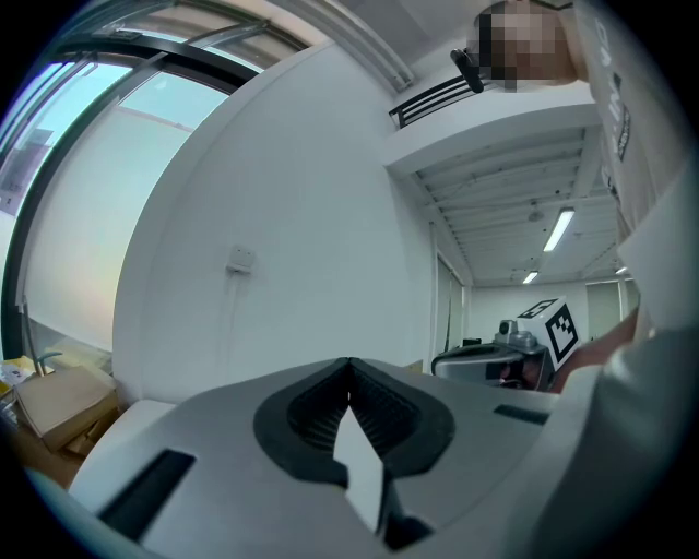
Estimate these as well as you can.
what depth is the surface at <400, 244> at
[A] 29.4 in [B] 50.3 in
[B]
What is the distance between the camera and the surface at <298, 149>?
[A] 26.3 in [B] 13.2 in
[A]
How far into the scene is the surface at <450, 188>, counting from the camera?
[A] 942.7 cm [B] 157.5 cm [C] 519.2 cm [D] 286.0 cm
[B]
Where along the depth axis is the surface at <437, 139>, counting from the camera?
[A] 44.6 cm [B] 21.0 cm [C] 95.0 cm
[C]
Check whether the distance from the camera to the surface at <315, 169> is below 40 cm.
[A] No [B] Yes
[A]
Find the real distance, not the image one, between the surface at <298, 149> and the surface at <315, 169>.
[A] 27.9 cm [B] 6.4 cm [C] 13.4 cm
[C]
